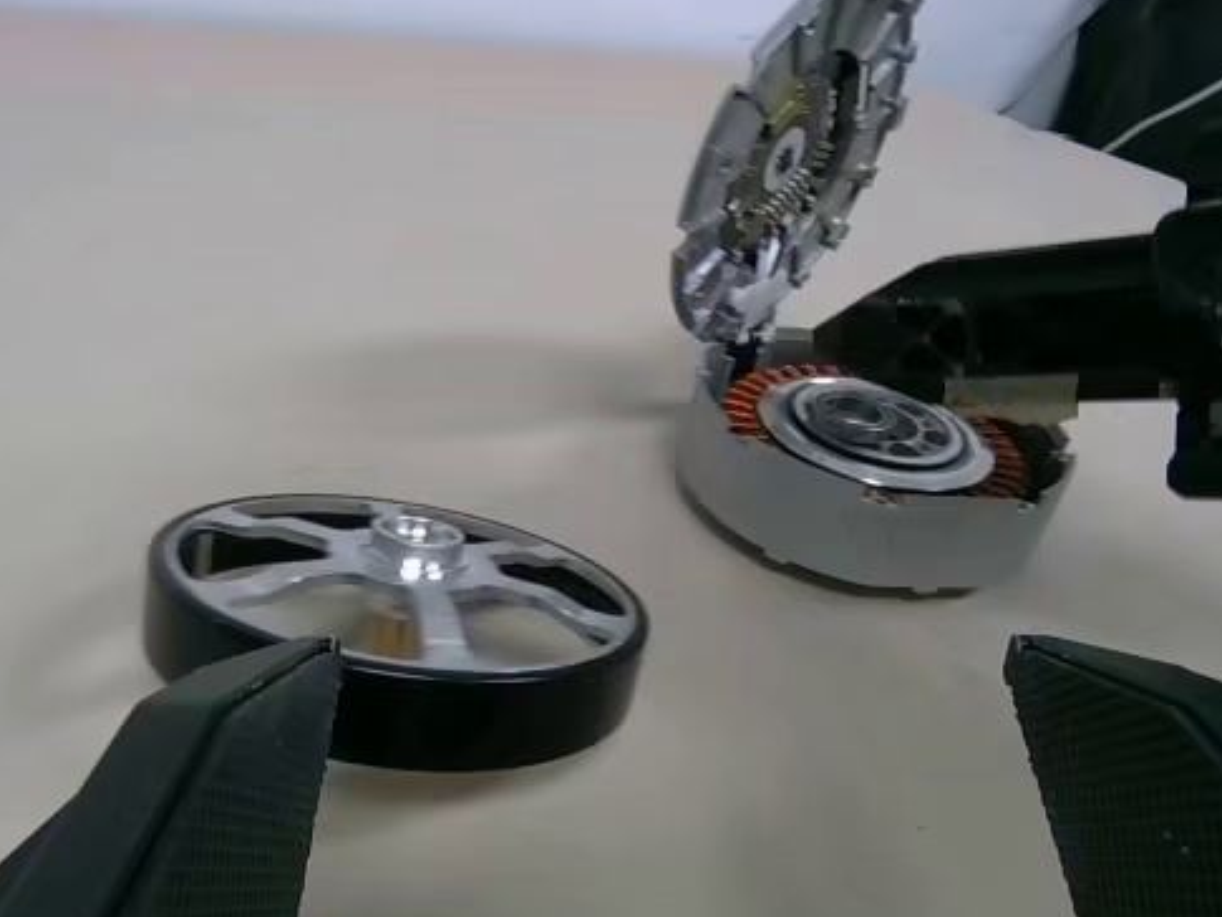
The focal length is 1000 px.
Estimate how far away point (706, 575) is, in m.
0.230
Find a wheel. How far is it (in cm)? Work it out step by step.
Position in the image: (396, 633)
Opposite edges: (148, 608), (639, 660)
Size in pixels = √((639 − 148)² + (660 − 608)²) = 494 px
True size ≈ 7.5 cm
Depth = focal length × true size ÷ size in pixels = 1000 × 7.5 ÷ 494 = 15.2 cm
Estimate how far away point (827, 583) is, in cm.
23.4
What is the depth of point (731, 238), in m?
0.238
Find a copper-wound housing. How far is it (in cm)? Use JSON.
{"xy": [875, 472], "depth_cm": 22.8}
